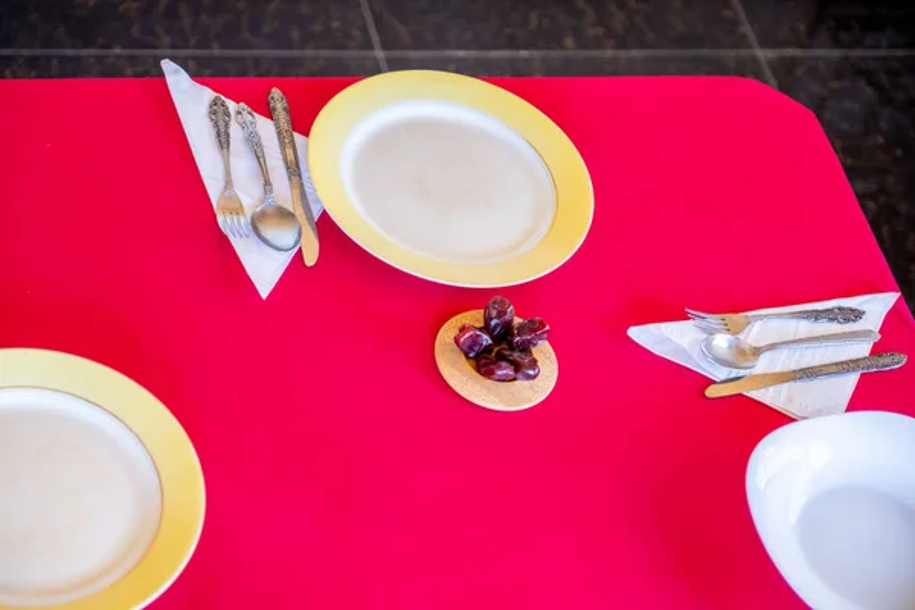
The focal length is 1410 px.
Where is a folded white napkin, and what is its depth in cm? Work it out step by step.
Location: (778, 360)
Opposite edges: (629, 333), (870, 351)
Size in pixels = √((870 - 629)² + (351 - 333)²) = 242 px
Actual size ≈ 23.3 cm
Depth = focal length · actual size / size in pixels = 1410 · 23.3 / 242 = 135.8 cm
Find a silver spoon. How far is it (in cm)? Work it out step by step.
Location: (752, 353)
Opposite edges: (703, 353), (879, 336)
Size in pixels = √((879 - 703)² + (353 - 336)²) = 177 px
Actual size ≈ 17.0 cm
Depth = focal length · actual size / size in pixels = 1410 · 17.0 / 177 = 135.4 cm
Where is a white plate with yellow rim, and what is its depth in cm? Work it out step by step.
Location: (452, 177)
Opposite edges: (311, 128), (589, 226)
Size in pixels = √((589 - 311)² + (226 - 128)²) = 295 px
Actual size ≈ 29.3 cm
Depth = focal length · actual size / size in pixels = 1410 · 29.3 / 295 = 140.0 cm
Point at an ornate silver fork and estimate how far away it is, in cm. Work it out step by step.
Location: (746, 321)
Opposite edges: (693, 321), (863, 313)
Size in pixels = √((863 - 693)² + (321 - 313)²) = 170 px
Actual size ≈ 16.6 cm
Depth = focal length · actual size / size in pixels = 1410 · 16.6 / 170 = 137.7 cm
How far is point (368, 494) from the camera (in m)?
1.216
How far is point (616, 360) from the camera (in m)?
1.336
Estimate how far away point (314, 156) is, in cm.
135.1
